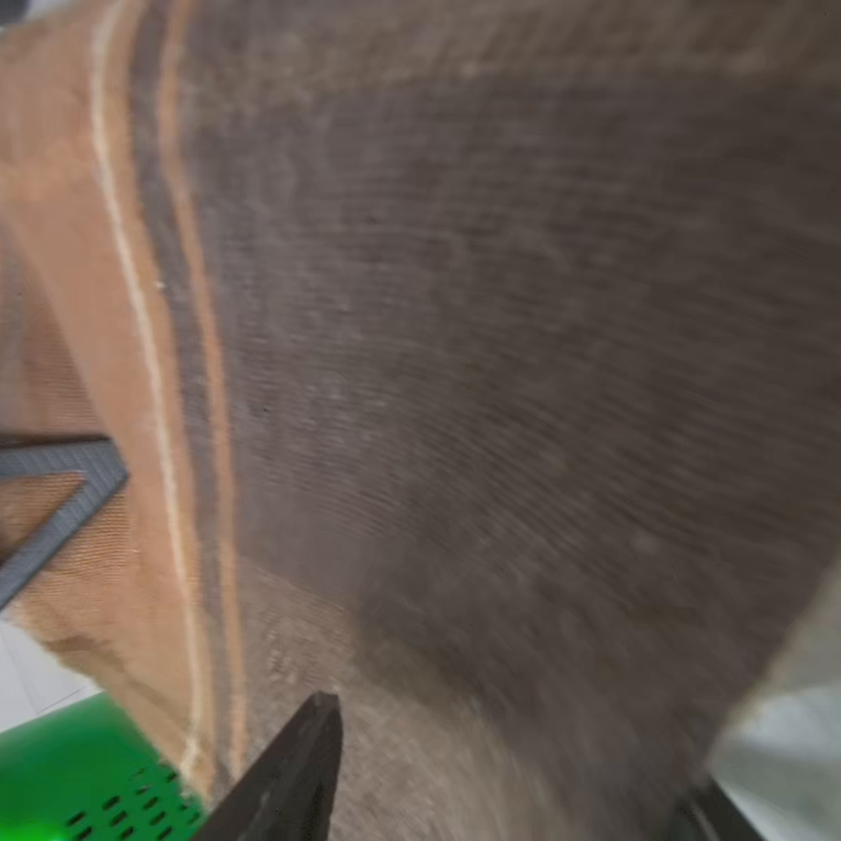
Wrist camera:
Query: What would it take, sideways and vertically, for the arm to point at the green basket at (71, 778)?
Result: About 18.7 cm left and 13.8 cm down.
Query: Along the gripper's axis, how far is the green basket ahead of the jaws?
Result: Something like 6.2 cm.
